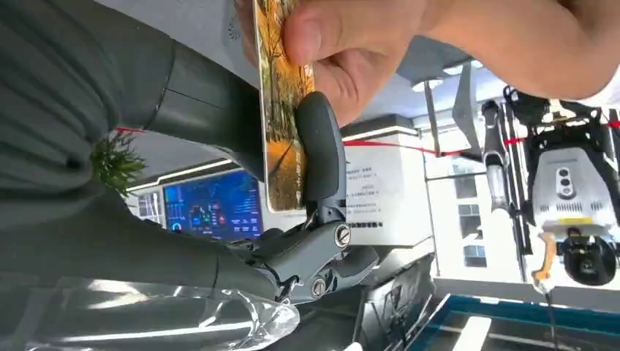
The distance between the lens and the point at (538, 133) is 1.5 metres.
The point at (556, 199) and the point at (542, 271) are 0.3 metres apart.
The segment joining the point at (352, 213) and the point at (584, 212) has a length of 4.2 metres.
Of the two, the point at (475, 129) and the point at (556, 199), the one nearest the camera is the point at (556, 199).
Along the camera's viewing axis, the point at (542, 271) is 1.4 metres out.
Measured from the camera, the point at (543, 189) is 1.4 metres away.
The point at (475, 129) lies at a distance from the point at (538, 133) of about 1.8 metres.
